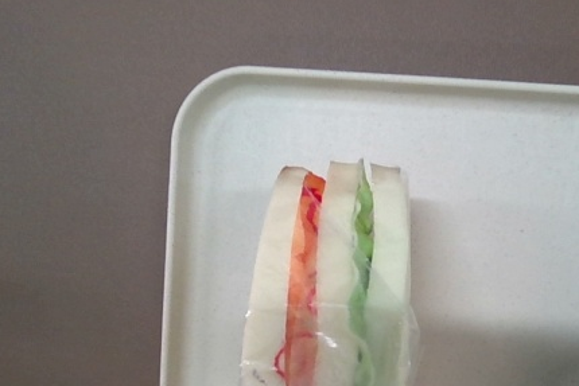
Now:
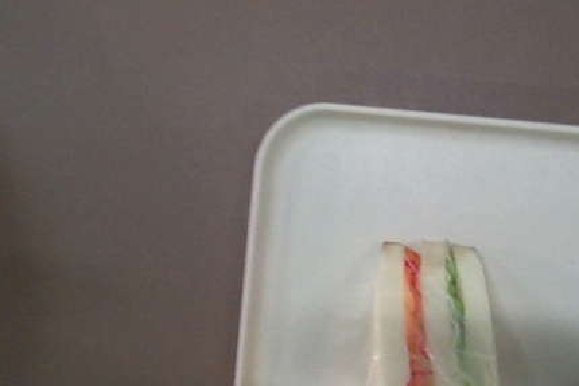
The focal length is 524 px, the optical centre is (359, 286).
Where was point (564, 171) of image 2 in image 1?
[509, 133]
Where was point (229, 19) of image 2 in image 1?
out of view
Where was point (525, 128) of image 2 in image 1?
[465, 86]
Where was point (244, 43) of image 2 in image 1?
[155, 5]
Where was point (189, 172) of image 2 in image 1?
[100, 151]
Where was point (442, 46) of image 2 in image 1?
[372, 2]
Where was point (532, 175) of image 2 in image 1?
[475, 139]
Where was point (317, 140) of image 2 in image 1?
[240, 109]
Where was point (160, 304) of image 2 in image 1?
[75, 300]
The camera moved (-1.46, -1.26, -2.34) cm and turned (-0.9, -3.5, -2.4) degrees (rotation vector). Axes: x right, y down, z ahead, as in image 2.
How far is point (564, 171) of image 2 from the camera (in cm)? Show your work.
Match in image 1: (509, 133)
Lens distortion: small
Without the rotation = (509, 133) rotated by (0.9, 3.5, 2.4) degrees = (552, 128)
Shift in y = 128 - 171 = -43 px
Pixels from centre = 128 - 286 = -158 px
Depth = (focal length * move down - pixels from centre * move ahead) / shift = (524 * (-1.26) - (-158) * (-2.34)) / (-43) = (-660.24 - 369.72) / (-43) = -1029.96 / (-43) = 24.0 cm
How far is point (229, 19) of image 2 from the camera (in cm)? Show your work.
Match in image 1: out of view, so can't triangulate
Depth ≈ 26.2 cm
